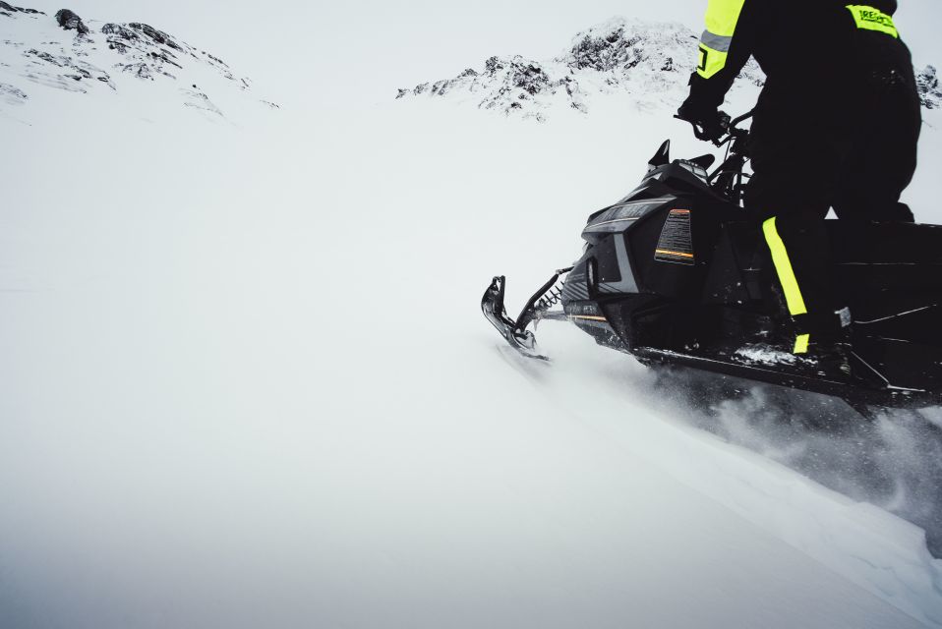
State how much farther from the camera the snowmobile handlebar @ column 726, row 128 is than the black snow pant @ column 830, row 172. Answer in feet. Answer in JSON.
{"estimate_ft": 1.2}

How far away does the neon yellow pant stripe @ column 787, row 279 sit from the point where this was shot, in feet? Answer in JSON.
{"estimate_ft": 4.2}

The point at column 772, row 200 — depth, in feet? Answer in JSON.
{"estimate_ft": 4.4}

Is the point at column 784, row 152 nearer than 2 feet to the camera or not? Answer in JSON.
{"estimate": false}

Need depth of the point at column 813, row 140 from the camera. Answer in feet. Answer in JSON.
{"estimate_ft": 4.1}

